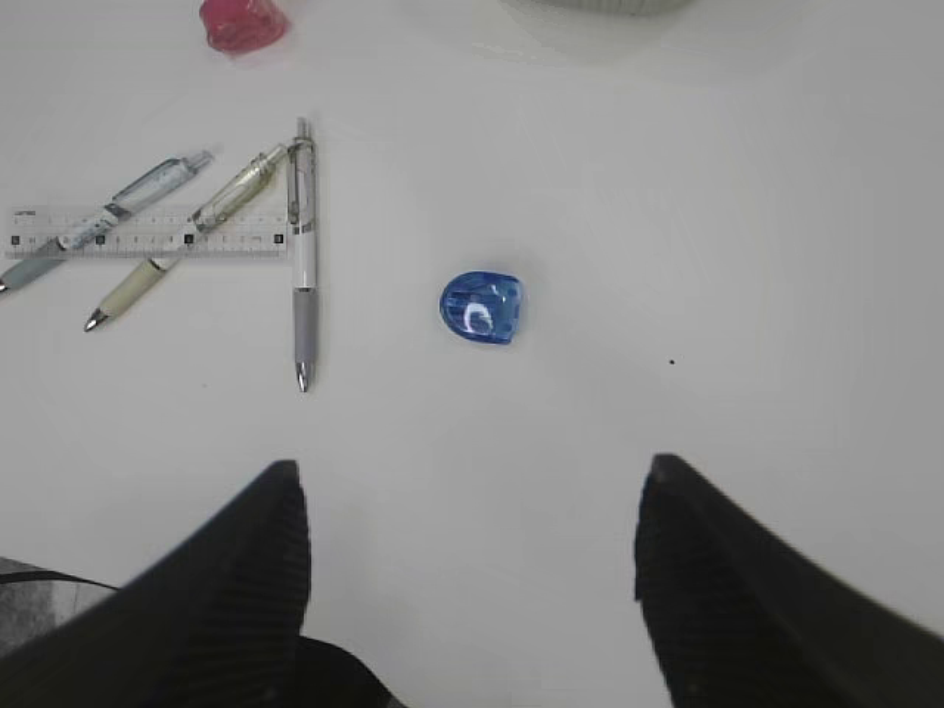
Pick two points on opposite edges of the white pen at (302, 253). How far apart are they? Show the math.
Real span ~ 15.0 cm
Edges: (301, 118), (304, 391)
Span in the image = sqrt((304 - 301)**2 + (391 - 118)**2) = 273 px
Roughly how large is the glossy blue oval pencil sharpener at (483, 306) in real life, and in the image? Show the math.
Real span ~ 4.0 cm
Edges: (440, 300), (517, 311)
Span in the image = sqrt((517 - 440)**2 + (311 - 300)**2) = 78 px
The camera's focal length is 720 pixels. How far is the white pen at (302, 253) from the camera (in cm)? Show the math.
Depth = focal length * real span / span in the image = 720 * 15.0 / 273 = 39.6 cm
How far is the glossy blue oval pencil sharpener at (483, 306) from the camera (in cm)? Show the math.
Depth = focal length * real span / span in the image = 720 * 4.0 / 78 = 36.9 cm
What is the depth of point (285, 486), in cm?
10.3
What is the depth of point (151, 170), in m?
0.411
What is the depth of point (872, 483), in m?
0.365
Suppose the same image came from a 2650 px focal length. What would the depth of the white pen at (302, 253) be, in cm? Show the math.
Depth = focal length * real span / span in the image = 2650 * 15.0 / 273 = 145.6 cm
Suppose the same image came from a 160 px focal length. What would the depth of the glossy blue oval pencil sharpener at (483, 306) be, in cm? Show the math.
Depth = focal length * real span / span in the image = 160 * 4.0 / 78 = 8.2 cm
